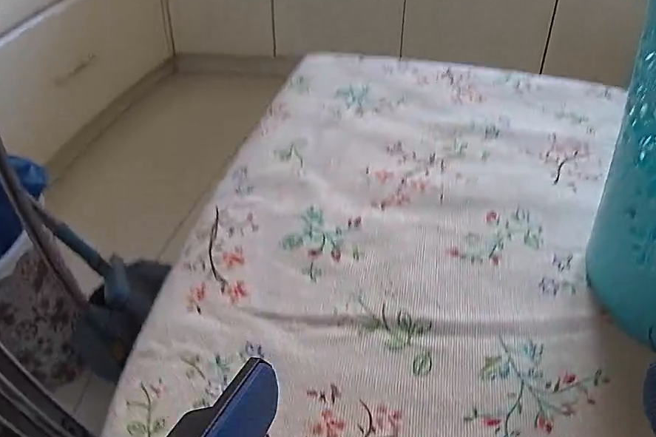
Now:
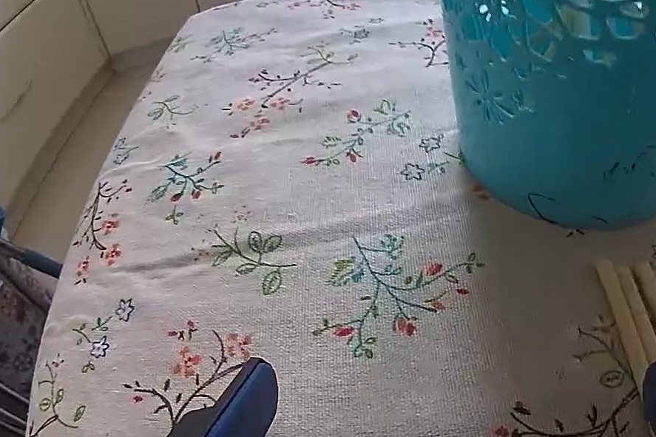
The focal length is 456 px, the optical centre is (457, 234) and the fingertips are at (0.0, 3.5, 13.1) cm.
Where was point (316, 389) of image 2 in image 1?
out of view
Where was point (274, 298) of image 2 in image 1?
[423, 379]
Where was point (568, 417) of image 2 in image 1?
out of view
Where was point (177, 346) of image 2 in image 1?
[317, 406]
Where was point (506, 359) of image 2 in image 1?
out of view
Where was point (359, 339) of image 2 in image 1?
[505, 430]
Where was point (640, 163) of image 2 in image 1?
out of view
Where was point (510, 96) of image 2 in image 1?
out of view
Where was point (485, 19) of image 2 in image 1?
out of view
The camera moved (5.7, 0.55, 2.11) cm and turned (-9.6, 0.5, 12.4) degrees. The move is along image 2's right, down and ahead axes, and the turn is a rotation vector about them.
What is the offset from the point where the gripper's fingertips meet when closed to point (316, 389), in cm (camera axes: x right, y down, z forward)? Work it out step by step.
In image 1: out of view, so can't triangulate
Depth: about 12.4 cm
Right of the camera: about -4.2 cm
Down from the camera: about 4.5 cm
From the fingertips = (right, down, depth) - fingertips = (-4.2, 4.5, 12.4) - (0.0, 3.5, 13.1) = (-4.2, 1.0, -0.7) cm
Between the fingers? maybe
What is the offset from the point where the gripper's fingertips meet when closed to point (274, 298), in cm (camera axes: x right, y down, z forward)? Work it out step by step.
In image 1: (423, 379)
Lens distortion: too large to triangulate
Depth: about 14.3 cm
Right of the camera: about -6.1 cm
Down from the camera: about 2.1 cm
From the fingertips = (right, down, depth) - fingertips = (-6.1, 2.1, 14.3) - (0.0, 3.5, 13.1) = (-6.1, -1.4, 1.2) cm
Between the fingers? no
